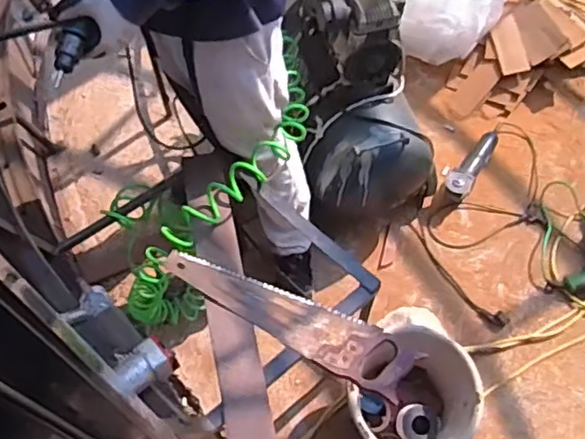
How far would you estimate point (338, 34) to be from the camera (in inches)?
50.80

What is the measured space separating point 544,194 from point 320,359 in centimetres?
95.8

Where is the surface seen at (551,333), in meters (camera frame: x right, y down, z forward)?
(0.628, 0.276, 1.483)

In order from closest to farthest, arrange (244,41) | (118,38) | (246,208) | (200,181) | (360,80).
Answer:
(118,38)
(244,41)
(200,181)
(360,80)
(246,208)

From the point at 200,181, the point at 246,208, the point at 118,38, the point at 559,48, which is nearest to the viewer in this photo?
the point at 118,38

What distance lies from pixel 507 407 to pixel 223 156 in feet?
2.830

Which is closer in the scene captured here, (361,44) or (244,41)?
(244,41)

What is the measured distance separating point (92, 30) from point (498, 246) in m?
1.161

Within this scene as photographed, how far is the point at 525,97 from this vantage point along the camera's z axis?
181.5 cm

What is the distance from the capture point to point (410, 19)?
189.2cm

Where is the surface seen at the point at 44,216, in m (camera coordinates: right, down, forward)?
(-0.556, -0.006, 1.383)

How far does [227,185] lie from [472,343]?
2.500 ft

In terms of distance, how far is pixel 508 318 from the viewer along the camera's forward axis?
1489 mm

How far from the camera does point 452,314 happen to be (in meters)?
1.522

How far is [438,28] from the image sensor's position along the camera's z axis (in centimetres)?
182.8

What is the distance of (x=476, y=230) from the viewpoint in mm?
1627

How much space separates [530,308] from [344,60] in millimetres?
763

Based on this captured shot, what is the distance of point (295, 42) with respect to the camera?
152.7 centimetres

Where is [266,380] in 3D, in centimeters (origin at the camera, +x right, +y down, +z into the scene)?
(-4.3, 26.6, 101.0)

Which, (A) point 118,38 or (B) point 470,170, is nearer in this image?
(A) point 118,38

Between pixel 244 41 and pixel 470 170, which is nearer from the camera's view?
pixel 244 41

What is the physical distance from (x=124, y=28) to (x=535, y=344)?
117.0 cm

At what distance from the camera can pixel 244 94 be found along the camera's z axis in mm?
1086
